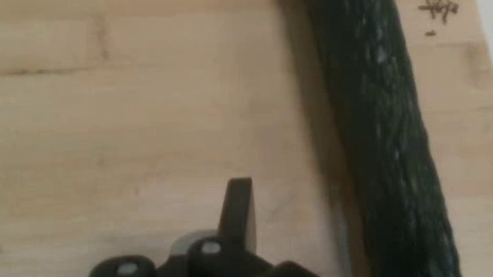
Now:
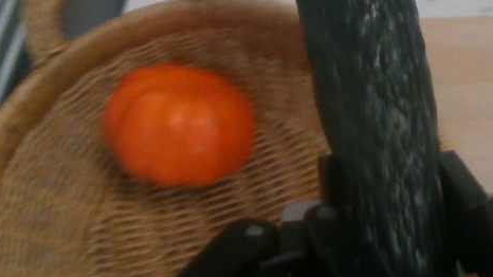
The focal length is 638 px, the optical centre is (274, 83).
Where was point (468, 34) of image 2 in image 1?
out of view
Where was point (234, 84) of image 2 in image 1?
out of view
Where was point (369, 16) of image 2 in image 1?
moved
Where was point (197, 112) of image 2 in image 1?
out of view
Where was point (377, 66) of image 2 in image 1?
moved
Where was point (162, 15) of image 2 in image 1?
out of view
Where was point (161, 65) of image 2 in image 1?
out of view
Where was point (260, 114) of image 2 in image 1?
out of view
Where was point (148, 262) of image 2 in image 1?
out of view
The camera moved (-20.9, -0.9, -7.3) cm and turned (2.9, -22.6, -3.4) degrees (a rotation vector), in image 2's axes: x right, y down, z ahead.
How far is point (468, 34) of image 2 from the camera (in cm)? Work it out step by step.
Same point in image 1: out of view, so can't triangulate
Estimated depth ≈ 39.2 cm
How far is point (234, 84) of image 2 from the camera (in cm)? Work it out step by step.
Same point in image 1: out of view, so can't triangulate
Estimated depth ≈ 37.5 cm
